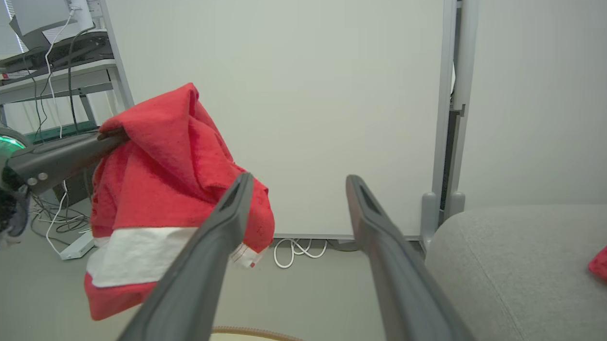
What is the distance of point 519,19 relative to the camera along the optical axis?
529 millimetres

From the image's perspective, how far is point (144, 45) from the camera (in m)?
0.716

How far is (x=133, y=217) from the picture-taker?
14.7 centimetres

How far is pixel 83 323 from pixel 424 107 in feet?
3.941

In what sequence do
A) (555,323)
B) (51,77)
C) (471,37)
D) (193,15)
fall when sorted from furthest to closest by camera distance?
(51,77), (193,15), (471,37), (555,323)

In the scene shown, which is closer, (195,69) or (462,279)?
(462,279)

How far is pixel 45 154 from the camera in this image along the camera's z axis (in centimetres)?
14.0

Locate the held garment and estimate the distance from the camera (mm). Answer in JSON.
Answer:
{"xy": [163, 189], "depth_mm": 157}

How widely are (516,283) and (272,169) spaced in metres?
0.649

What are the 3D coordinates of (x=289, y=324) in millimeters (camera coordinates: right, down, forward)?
(-38, 419, 635)

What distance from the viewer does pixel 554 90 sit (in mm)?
567

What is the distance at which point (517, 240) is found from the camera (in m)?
0.338

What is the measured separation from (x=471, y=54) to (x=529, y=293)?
1.841ft

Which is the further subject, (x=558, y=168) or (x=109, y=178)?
(x=558, y=168)

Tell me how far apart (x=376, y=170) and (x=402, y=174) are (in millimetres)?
76

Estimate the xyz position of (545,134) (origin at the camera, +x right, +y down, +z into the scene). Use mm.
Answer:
(647, -97, 608)

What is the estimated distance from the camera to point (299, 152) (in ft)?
2.483

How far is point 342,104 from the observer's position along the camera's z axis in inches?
26.78
